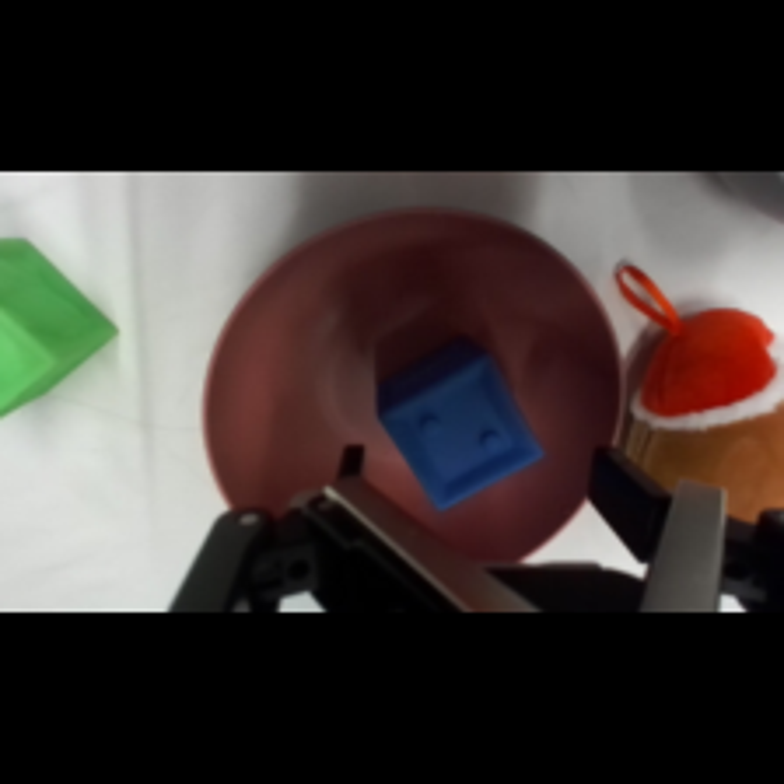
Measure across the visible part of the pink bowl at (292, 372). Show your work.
True size ≈ 16.9 cm
Opposite edges: (226, 331), (618, 420)
Size in pixels = √((618 − 226)² + (420 − 331)²) = 402 px
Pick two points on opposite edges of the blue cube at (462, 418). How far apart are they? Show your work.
True size ≈ 5.2 cm
Opposite edges: (402, 451), (510, 394)
Size in pixels = √((510 − 402)² + (451 − 394)²) = 122 px
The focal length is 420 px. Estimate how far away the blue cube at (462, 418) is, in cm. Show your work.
Depth = focal length × true size / size in pixels = 420 × 5.2 / 122 = 17.9 cm
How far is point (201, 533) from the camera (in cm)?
25.3
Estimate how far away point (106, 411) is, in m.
0.221
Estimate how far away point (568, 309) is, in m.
0.176
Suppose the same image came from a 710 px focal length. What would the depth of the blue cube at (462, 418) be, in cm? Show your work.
Depth = focal length × true size / size in pixels = 710 × 5.2 / 122 = 30.3 cm
